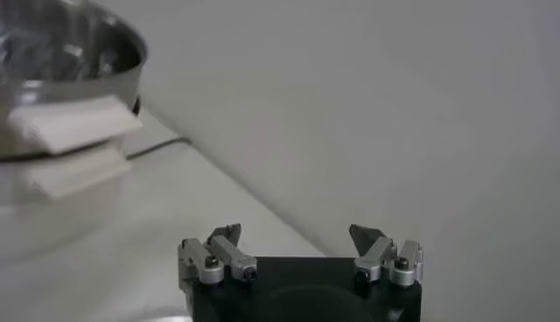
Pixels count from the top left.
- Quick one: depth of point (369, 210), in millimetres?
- It's about 465 mm away.
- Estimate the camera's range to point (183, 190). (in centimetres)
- Looks like 47.6 cm.
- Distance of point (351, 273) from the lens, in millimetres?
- Looks like 154 mm.
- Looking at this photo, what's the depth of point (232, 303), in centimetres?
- 12.9 cm or so.
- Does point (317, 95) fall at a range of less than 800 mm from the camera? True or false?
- true
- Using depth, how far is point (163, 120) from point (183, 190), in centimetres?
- Just about 21.8 cm.
